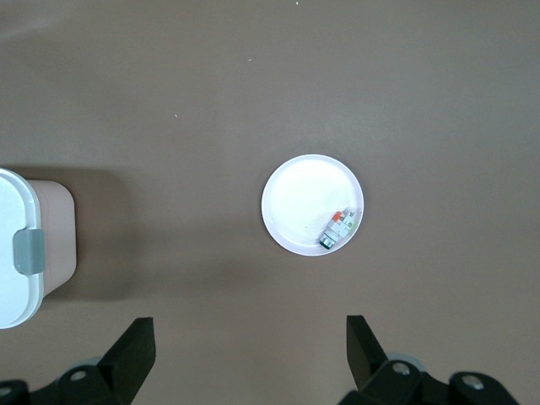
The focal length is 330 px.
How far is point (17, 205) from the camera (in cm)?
45.6
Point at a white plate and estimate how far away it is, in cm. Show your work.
Location: (312, 187)
Opposite edges: (261, 205), (363, 205)
Apparent span = 363 − 261 = 102 px
Physical span ≈ 18.5 cm
Distance = focal length × physical span / apparent span = 330 × 18.5 / 102 = 59.9 cm
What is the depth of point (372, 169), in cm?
60.0
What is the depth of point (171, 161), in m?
0.602
